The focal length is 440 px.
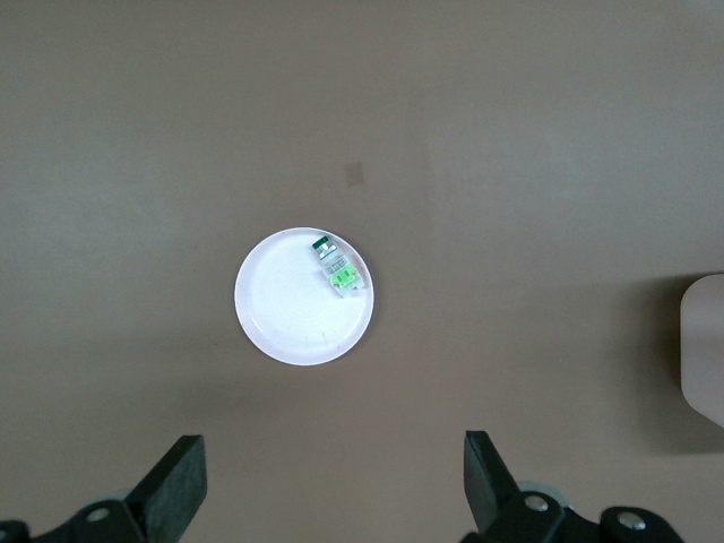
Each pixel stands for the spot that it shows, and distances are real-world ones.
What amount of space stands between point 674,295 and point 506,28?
0.430 m

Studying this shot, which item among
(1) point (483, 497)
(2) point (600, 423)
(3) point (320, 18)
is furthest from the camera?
(2) point (600, 423)

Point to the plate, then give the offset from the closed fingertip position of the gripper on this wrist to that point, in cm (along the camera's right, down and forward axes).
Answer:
(287, 311), offset (-9.6, -1.4, 43.4)

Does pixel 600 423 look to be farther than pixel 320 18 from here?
Yes

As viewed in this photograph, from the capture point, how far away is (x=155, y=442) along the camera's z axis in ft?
2.015

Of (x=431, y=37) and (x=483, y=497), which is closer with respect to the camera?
(x=483, y=497)

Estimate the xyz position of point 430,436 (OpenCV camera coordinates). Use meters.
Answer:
(0.091, 0.225, 0.614)

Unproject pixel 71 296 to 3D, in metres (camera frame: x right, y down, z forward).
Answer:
(-0.405, 0.029, 0.599)

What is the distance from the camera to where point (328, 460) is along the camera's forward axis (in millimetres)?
617

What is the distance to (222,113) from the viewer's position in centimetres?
58.2

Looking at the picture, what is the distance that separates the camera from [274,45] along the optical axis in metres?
0.576

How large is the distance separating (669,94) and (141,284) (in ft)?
2.485

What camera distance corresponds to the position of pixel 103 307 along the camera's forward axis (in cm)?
60.0

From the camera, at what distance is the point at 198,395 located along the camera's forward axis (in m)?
0.609

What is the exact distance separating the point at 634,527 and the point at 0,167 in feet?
2.509

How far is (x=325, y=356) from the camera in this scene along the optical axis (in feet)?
1.952

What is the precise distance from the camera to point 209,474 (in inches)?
24.32

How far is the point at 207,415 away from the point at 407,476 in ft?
0.968

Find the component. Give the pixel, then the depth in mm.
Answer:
[335, 266], 569 mm
